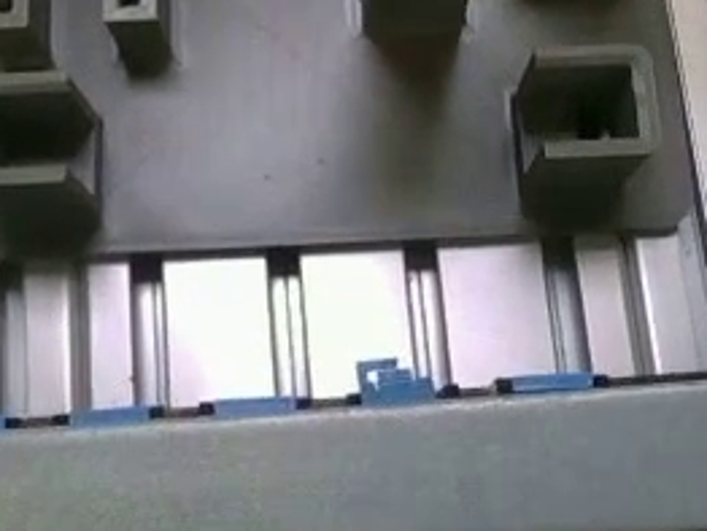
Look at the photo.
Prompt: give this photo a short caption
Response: close-up of a grey fixture over metal rails

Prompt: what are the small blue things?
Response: blue clips or tabs, probably plastic

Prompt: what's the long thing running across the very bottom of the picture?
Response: a plain grey bar or edge

Prompt: What's farther from the viewpoint: the spot at pixel (217, 475) or the spot at pixel (33, 413)?
Response: The spot at pixel (33, 413).

